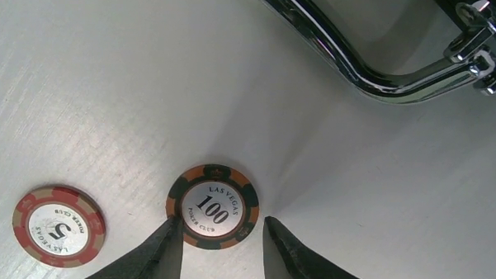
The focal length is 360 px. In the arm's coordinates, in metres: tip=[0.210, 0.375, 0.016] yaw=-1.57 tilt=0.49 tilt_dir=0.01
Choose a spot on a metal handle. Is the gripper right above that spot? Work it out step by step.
Metal handle: pixel (467, 66)
Spot straight below the gripper: (223, 215)
Gap right in the image ≈ 0.073 m
Gap up in the image ≈ 0.065 m
Image right, in the arm's axes = (cos(yaw), sin(yaw)) = (cos(-1.57), sin(-1.57)) = (0.001, -1.000)
Image up, in the arm's axes = (-sin(yaw), cos(yaw)) = (1.000, 0.001)
Move = gap right * image right + gap up * image up = 0.073 * (0.001, -1.000) + 0.065 * (1.000, 0.001) = (0.065, -0.073) m
Target = tip + move = (0.210, 0.375) + (0.065, -0.073) = (0.275, 0.302) m
Distance to move = sqrt(0.065^2 + (-0.073)^2) = 0.098 m
Lined up (within 0.02 m)? 0.098 >= 0.02, so no
